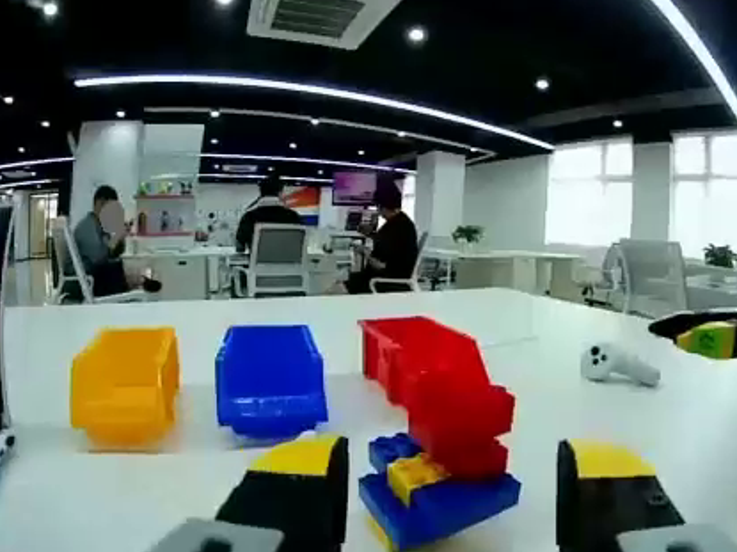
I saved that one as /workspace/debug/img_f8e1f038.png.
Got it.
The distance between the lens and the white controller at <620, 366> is 46 cm.
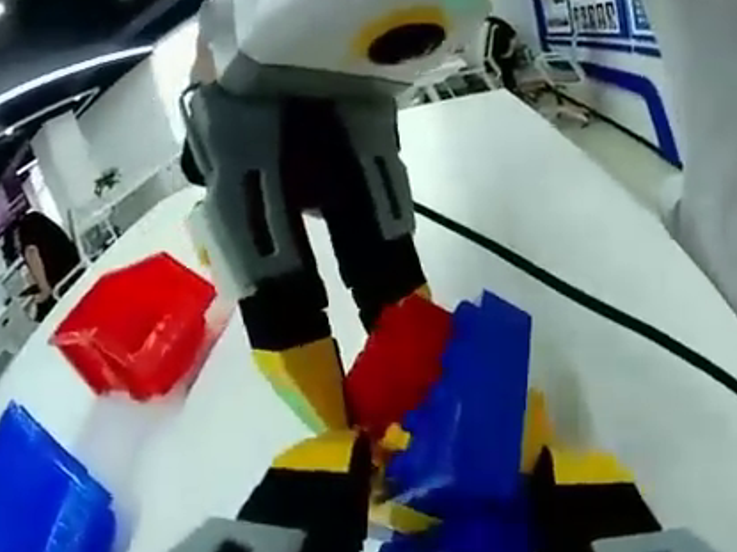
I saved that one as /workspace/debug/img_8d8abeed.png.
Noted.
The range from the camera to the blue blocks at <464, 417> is 9 cm.
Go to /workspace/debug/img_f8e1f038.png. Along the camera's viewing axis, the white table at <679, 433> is 29 cm out.
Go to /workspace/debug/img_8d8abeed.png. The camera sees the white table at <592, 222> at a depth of 26 cm.
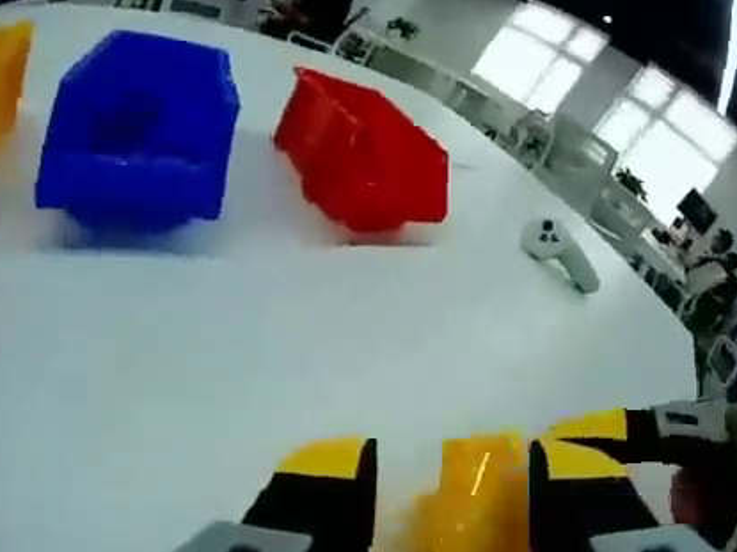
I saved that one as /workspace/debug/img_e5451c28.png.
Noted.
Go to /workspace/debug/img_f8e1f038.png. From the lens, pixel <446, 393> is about 22 cm away.
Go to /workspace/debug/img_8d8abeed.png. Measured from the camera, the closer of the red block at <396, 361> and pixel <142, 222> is the red block at <396, 361>.
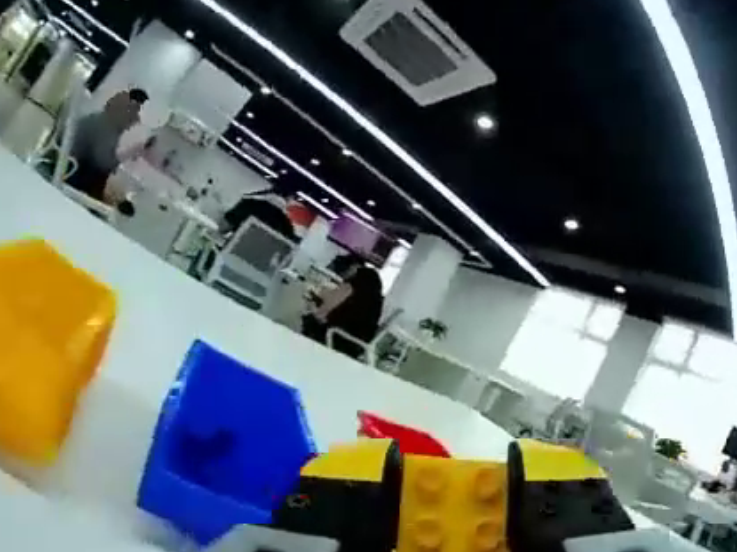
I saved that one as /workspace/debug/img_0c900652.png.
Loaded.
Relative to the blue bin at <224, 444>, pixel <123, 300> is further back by 18 cm.
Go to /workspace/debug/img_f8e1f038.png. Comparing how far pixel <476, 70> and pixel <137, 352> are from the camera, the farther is pixel <476, 70>.
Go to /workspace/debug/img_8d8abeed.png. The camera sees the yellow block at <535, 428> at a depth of 10 cm.
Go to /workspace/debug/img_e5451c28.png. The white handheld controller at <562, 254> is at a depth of 45 cm.
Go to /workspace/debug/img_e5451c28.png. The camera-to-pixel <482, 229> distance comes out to 44 cm.
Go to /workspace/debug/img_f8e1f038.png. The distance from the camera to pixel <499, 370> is 55 cm.
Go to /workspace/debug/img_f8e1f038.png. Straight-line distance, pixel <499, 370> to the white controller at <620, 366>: 19 cm.
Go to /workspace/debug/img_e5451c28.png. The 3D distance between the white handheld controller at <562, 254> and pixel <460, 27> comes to 577 cm.
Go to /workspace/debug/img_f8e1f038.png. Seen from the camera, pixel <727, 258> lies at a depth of 201 cm.
